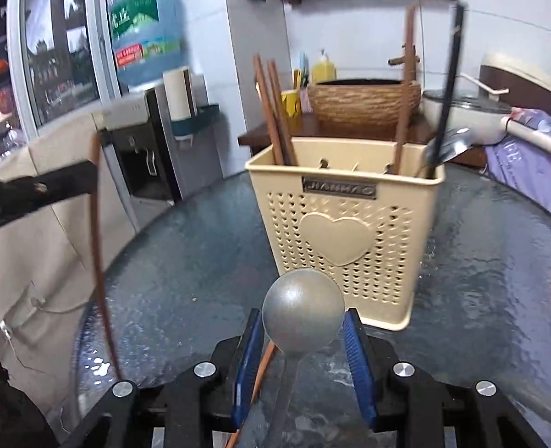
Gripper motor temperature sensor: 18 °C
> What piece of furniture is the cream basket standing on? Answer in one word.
Table
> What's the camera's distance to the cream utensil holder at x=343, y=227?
19.8 cm
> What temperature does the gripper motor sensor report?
The gripper motor sensor reports 18 °C.
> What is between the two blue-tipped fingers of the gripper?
A spoon-like utensil with a round head
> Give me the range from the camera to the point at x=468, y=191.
43.3 cm
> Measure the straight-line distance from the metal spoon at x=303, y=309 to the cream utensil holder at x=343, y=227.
9.7 cm
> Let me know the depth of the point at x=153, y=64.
80.7 cm
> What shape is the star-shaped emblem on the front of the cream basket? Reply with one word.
Heart
